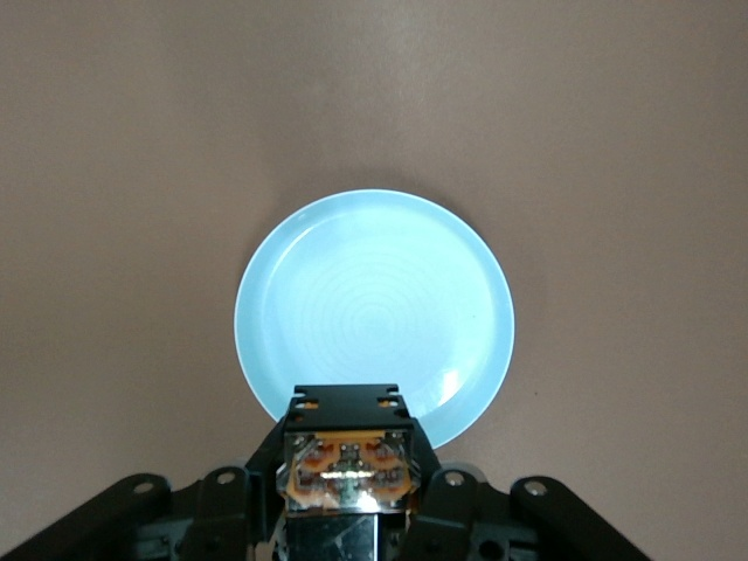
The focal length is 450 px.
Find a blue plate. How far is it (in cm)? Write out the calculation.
Position in the image: (372, 286)
Opposite edges: (240, 288), (514, 336)
Span in pixels = sqrt((514 - 240)^2 + (336 - 288)^2) = 278 px
Physical span ≈ 18.5 cm
Distance from the camera = focal length * physical span / span in pixels = 450 * 18.5 / 278 = 29.9 cm
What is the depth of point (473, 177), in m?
0.303
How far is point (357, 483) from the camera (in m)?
0.118
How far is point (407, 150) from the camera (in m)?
0.301
